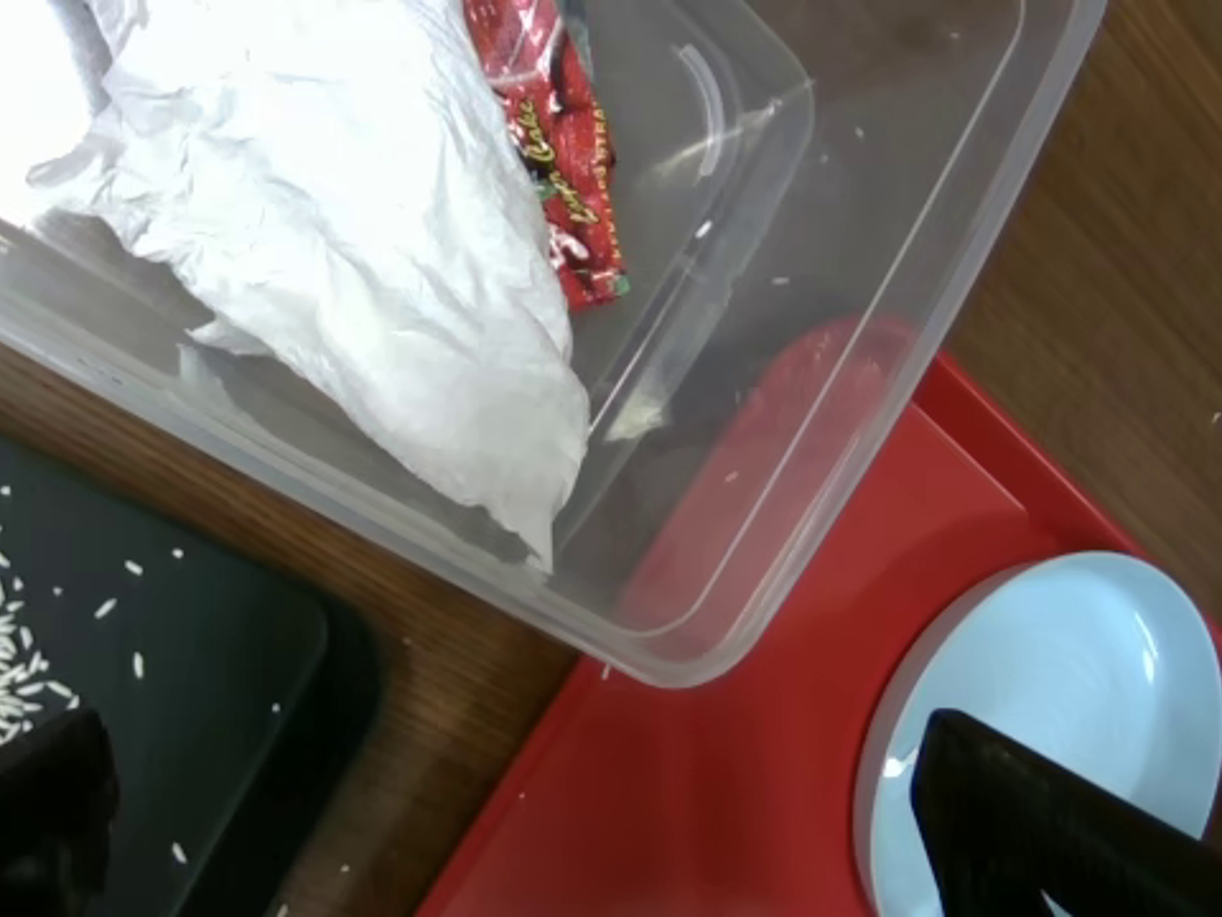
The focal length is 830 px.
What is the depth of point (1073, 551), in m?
0.332
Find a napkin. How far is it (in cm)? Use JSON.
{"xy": [365, 255], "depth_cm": 18.9}
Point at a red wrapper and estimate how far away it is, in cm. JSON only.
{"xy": [558, 141], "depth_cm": 22.9}
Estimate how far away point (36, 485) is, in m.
0.211
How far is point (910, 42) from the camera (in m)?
0.211
